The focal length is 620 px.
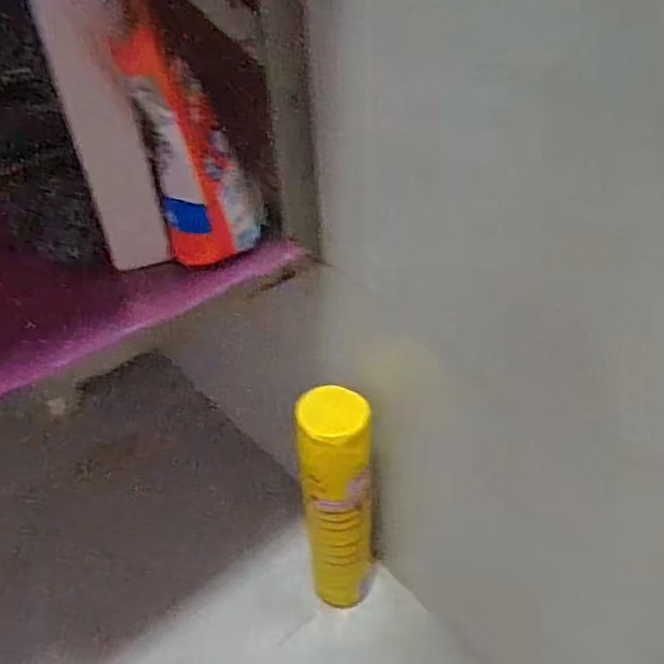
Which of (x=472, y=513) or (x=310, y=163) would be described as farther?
(x=472, y=513)

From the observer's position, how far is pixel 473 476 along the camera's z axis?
63.8 cm

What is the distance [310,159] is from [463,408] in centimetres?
29.8

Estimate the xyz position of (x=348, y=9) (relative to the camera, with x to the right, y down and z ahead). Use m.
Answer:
(0.010, -0.200, 0.386)

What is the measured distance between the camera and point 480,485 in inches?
25.04

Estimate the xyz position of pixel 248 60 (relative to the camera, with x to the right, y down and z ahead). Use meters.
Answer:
(-0.055, -0.176, 0.404)

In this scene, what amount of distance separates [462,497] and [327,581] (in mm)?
176

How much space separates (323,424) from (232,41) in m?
0.304

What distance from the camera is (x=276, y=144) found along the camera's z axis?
449mm

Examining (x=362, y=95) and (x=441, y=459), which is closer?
(x=362, y=95)

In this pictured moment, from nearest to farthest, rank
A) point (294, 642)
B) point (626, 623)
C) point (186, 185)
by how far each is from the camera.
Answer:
point (186, 185) → point (626, 623) → point (294, 642)

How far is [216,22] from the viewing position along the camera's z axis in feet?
1.240

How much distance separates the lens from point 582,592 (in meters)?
0.592

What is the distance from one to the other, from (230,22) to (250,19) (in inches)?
0.61

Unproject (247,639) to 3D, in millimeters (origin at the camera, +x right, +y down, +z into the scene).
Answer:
(-91, 328, 664)

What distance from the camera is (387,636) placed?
2.133 feet

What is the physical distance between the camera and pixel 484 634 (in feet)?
2.056

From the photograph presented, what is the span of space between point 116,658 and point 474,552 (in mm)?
395

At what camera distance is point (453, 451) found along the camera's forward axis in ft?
2.103

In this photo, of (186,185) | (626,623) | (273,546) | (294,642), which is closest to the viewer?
(186,185)

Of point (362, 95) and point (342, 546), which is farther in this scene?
point (342, 546)

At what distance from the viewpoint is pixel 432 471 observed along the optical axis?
0.651 meters

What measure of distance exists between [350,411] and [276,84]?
269 millimetres
